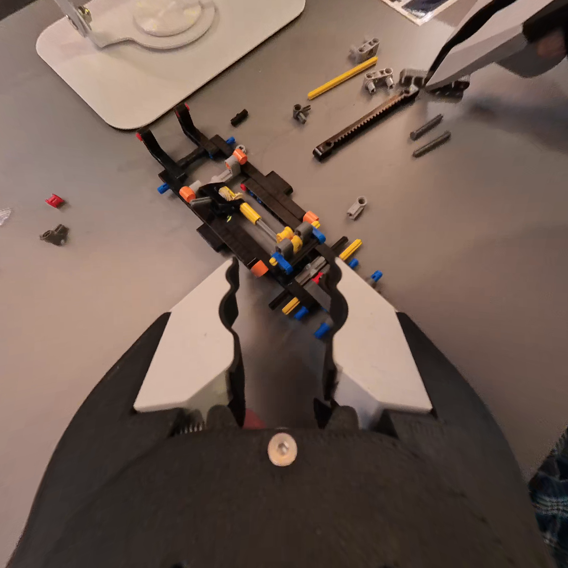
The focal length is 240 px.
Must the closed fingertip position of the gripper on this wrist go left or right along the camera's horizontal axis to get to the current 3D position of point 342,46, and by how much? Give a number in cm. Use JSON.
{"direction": "right", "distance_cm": 5.3}

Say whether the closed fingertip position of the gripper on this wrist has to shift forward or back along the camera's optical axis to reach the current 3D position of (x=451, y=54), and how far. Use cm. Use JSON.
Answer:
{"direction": "forward", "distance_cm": 1.9}

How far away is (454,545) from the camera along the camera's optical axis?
3.8 cm

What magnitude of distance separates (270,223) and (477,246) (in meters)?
0.14

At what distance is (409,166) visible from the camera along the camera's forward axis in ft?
0.60

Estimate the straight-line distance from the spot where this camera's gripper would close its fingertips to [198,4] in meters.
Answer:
0.27

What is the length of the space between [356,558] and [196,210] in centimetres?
17.1

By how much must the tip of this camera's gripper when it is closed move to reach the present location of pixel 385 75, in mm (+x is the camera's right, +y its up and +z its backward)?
(83, 155, -44)

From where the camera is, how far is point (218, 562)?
3.6 cm

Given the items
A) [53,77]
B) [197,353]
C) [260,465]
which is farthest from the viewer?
[53,77]

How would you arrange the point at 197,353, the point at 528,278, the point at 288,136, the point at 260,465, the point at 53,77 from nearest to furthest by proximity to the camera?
the point at 260,465 < the point at 197,353 < the point at 528,278 < the point at 288,136 < the point at 53,77

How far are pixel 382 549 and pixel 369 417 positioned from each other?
0.092 feet

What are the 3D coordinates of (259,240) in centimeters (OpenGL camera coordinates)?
(-1.8, 3.1, -17.1)

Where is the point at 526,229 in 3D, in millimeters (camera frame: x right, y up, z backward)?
(168, 38, -165)

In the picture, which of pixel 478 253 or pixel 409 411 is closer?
pixel 409 411

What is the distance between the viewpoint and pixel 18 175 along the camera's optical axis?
0.19 meters

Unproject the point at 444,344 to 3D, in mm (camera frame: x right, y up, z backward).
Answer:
(100, -38, -149)

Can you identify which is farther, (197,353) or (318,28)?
(318,28)

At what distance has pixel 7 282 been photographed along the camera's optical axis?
0.17 m

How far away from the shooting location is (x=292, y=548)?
0.04 meters

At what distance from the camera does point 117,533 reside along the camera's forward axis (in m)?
0.04

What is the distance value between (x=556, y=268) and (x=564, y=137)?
0.364ft

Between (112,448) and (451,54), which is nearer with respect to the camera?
(112,448)

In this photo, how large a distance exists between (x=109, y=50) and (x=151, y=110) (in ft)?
0.28

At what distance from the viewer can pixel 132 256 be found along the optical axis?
6.77 inches

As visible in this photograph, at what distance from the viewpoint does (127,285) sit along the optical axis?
16.6 centimetres

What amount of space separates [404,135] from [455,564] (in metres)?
0.23
